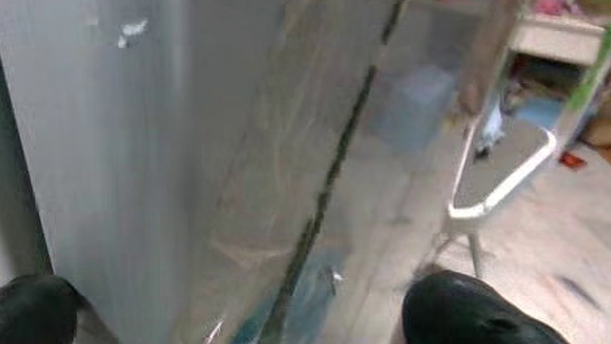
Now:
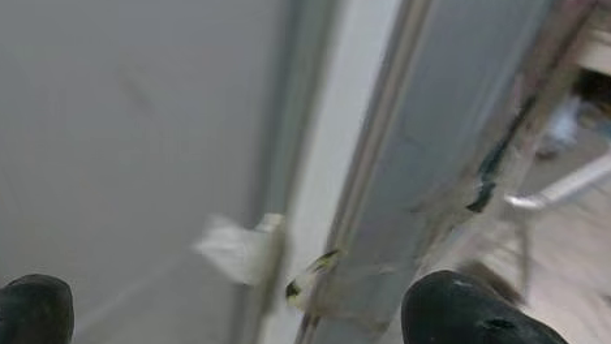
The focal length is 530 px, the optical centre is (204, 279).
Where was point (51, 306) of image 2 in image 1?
on the gripper
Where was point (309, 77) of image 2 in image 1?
hidden
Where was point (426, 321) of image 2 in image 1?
on the gripper
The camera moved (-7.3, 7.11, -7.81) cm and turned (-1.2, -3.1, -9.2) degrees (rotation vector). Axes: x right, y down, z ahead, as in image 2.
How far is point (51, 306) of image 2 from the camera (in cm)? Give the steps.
Match in image 1: it moves with the camera, so can't triangulate
Estimated depth: about 8.9 cm
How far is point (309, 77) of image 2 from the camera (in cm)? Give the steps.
Match in image 1: hidden, so can't triangulate
Estimated depth: about 19.4 cm
